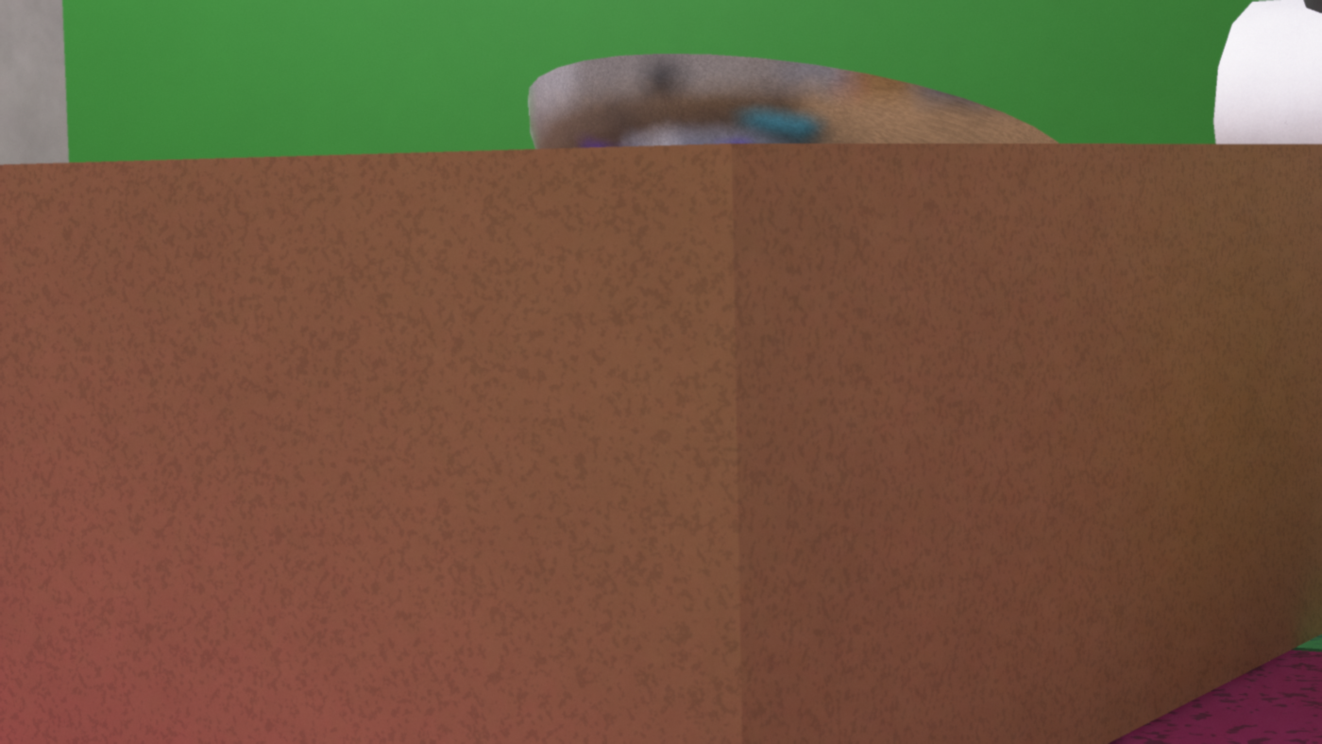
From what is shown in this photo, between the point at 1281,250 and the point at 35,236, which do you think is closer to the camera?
the point at 35,236

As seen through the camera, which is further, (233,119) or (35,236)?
(233,119)

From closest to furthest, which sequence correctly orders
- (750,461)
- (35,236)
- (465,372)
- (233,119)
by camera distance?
(750,461), (465,372), (35,236), (233,119)

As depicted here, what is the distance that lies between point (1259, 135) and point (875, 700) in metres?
0.416

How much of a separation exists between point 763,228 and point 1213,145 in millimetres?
187

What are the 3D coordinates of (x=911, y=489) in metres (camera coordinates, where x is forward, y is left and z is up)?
(0.407, -0.043, -0.020)

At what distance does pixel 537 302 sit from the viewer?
37.9 cm

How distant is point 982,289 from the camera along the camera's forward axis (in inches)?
16.82

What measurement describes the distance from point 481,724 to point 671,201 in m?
0.094

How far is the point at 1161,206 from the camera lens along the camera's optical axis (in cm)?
49.5

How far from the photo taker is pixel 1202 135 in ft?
4.154

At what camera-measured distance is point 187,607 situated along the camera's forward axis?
428 millimetres

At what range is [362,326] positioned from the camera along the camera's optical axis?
40.0 cm

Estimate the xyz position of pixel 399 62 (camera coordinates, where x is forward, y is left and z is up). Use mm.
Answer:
(1337, 146, 173)

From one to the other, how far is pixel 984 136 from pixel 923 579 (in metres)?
0.152

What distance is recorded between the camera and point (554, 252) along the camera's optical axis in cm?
37.6

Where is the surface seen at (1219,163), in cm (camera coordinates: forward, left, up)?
(52.1, -12.2, 4.5)

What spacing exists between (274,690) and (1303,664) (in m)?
0.257

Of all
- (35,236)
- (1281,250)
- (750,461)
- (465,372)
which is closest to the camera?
(750,461)

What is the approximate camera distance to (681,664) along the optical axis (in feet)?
1.211

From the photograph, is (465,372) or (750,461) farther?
(465,372)

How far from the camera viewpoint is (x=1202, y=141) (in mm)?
1266

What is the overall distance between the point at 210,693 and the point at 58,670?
4.0 centimetres
